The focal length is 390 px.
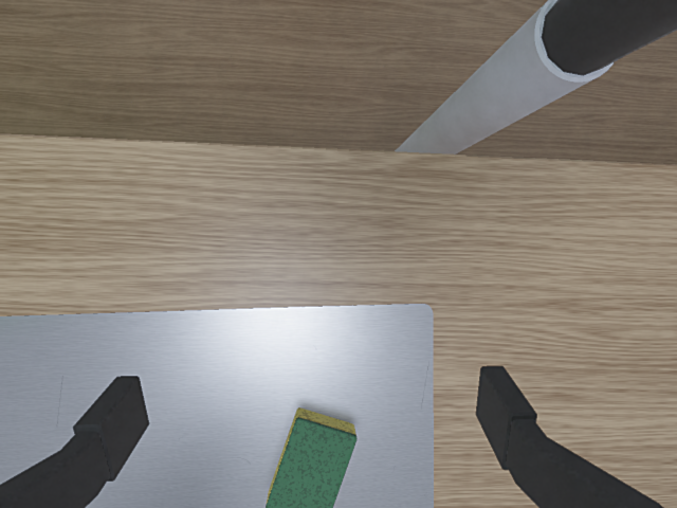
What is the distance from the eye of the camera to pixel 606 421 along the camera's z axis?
0.42 meters

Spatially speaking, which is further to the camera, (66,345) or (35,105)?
(35,105)

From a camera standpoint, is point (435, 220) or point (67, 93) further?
point (67, 93)

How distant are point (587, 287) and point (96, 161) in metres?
0.52

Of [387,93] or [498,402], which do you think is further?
[387,93]

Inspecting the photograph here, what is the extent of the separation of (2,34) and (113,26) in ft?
1.12

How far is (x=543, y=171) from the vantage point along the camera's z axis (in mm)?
401

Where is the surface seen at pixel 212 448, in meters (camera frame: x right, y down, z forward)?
(-0.129, 0.199, 0.395)

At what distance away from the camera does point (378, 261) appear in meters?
0.40

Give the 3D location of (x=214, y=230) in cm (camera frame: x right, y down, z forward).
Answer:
(-12.3, -2.4, 38.3)

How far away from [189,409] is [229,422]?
42 millimetres

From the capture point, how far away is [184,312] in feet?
1.26

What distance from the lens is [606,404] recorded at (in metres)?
0.42

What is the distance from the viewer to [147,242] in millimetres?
379

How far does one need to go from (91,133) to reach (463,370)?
136.5cm

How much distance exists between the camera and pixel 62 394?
1.253 ft

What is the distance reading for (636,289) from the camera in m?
0.42
